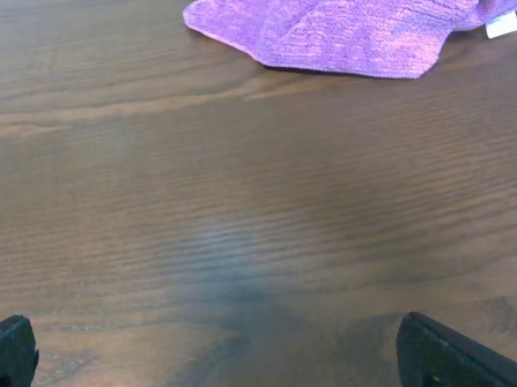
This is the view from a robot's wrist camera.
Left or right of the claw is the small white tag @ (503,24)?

Going by the photo, right.

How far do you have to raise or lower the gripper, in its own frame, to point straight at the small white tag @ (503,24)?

It's 8.0 cm up.

